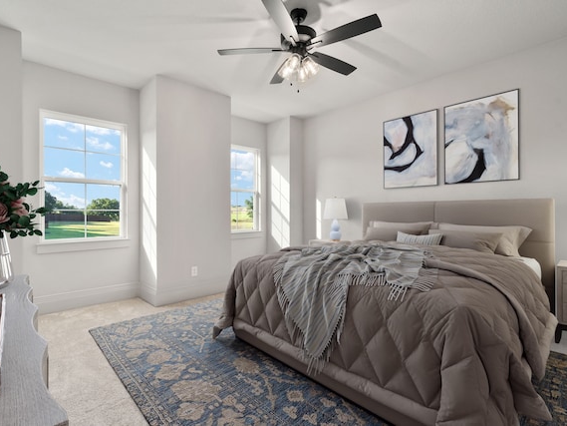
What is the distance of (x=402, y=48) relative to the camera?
10.4ft

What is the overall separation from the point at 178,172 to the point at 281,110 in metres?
2.02

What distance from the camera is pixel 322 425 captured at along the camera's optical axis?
158cm

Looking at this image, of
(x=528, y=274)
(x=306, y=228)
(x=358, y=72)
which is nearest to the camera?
(x=528, y=274)

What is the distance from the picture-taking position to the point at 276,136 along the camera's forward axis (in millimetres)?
5510

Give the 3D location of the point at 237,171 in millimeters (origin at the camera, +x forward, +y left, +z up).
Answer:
(5350, 786, 716)

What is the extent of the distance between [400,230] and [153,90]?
331 cm

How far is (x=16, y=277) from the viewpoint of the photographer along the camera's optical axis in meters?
1.77

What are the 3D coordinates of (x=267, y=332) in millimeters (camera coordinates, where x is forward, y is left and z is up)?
(2224, 114, -847)

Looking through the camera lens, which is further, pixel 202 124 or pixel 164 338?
pixel 202 124

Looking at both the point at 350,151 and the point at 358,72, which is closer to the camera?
the point at 358,72

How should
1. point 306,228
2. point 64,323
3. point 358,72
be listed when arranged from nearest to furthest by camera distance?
point 64,323 → point 358,72 → point 306,228

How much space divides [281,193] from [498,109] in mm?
3165

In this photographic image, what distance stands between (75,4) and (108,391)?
9.32 ft

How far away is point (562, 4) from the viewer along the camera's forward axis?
2559 millimetres

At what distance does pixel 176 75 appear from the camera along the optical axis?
368 cm

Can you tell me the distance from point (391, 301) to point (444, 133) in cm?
292

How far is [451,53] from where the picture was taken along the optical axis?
129 inches

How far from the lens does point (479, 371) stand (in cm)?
129

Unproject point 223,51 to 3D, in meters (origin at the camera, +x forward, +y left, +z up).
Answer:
(2.50, 0.48, 1.29)

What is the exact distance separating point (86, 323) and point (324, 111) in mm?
4256

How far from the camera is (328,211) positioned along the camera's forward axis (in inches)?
182

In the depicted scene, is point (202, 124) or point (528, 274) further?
point (202, 124)
